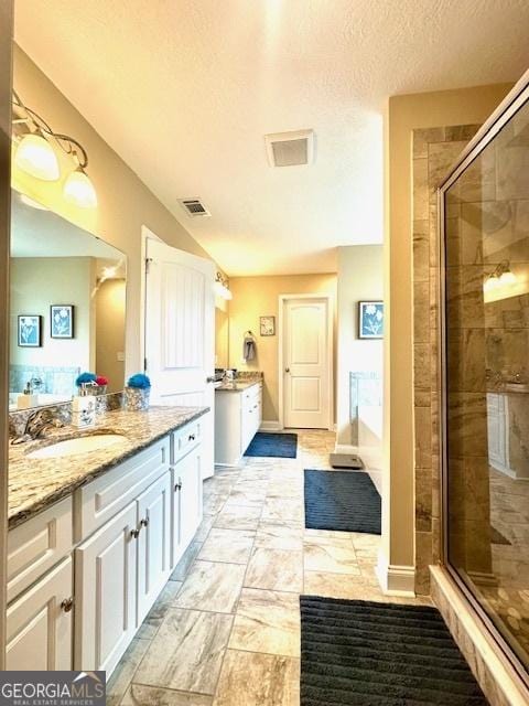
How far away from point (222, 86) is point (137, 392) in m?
1.72

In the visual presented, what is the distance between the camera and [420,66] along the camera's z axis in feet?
4.64

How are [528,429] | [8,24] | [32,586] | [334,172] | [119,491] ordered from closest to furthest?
[8,24] < [32,586] < [119,491] < [528,429] < [334,172]

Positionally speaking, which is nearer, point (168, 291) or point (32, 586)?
point (32, 586)

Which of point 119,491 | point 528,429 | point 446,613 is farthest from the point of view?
point 528,429

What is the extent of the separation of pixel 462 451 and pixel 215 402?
243 centimetres

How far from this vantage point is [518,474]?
1555mm

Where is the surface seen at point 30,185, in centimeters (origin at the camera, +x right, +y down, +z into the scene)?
(-102, -72, 136)

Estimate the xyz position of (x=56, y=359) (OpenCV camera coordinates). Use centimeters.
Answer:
(-103, 3, 155)

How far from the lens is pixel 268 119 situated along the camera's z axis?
171 cm

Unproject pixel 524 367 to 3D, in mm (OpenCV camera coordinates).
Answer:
(1261, 72, 1520)

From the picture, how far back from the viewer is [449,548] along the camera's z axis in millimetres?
1501

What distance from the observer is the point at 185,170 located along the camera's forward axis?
218 cm

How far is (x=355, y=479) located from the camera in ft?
9.95

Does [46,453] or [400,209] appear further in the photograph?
[400,209]

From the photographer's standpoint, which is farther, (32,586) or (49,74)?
(49,74)

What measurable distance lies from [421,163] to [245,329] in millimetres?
3837

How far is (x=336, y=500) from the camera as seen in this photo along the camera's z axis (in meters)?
2.59

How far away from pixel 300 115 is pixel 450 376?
5.18 ft

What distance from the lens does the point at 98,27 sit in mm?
1228

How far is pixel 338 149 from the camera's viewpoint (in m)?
1.96

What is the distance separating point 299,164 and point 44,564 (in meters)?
2.37

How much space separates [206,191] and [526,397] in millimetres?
2487
